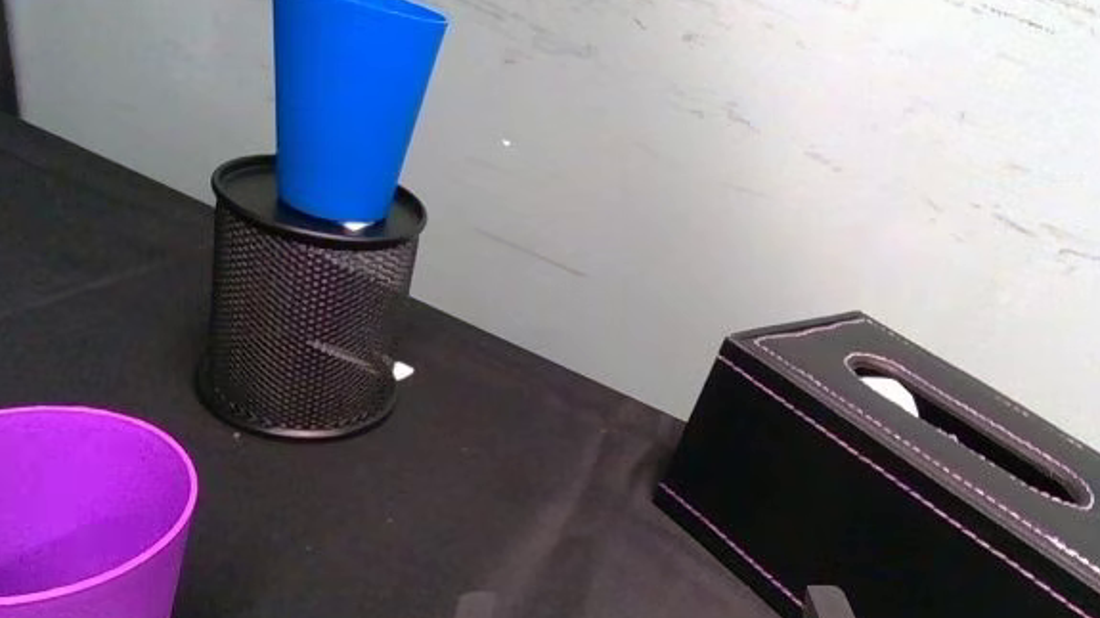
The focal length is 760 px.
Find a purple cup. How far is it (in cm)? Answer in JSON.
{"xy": [88, 486], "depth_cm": 19.5}
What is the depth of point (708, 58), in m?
0.61
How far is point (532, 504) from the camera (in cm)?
33.8
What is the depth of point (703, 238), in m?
0.67
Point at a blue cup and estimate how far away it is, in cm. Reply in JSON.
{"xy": [356, 46], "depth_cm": 25.9}
